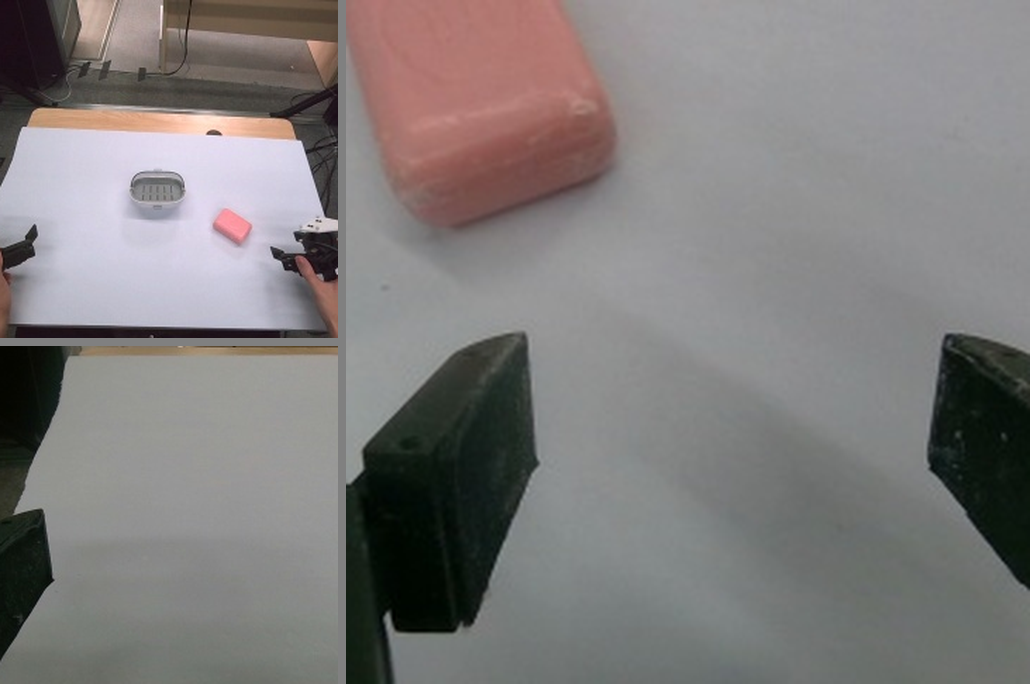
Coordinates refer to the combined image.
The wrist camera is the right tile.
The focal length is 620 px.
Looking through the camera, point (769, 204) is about 154 millimeters away.
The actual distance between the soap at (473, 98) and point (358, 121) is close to 54 millimeters.
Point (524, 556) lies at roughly 126 millimeters from the camera.
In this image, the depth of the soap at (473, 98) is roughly 134 millimeters.
